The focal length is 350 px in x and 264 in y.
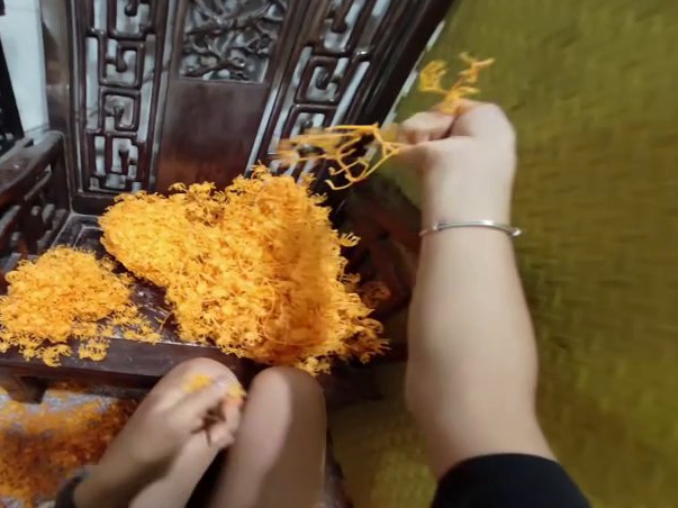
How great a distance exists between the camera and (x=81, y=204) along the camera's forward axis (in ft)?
2.223

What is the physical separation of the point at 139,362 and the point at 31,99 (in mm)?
695

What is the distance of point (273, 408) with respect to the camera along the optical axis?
1.330 ft

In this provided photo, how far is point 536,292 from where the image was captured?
19.58 inches

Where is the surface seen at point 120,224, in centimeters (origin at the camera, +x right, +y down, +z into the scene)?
(-34.8, -8.1, 54.6)

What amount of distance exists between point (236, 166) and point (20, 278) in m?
0.498

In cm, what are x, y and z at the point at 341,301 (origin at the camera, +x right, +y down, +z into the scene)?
(0.5, 8.0, 51.0)

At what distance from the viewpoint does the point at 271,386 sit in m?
0.421

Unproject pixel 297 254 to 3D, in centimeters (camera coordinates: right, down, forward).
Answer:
(-5.6, -0.2, 58.1)

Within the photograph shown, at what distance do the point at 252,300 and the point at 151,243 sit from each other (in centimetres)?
21.6

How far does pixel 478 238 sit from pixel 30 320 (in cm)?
50.0

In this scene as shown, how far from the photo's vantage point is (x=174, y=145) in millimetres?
663

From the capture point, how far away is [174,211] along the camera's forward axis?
608mm

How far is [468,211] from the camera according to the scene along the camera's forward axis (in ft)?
1.055

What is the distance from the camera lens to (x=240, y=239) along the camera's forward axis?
22.49 inches

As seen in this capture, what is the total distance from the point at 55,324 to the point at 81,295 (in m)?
0.080

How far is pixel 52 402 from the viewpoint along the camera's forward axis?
567mm
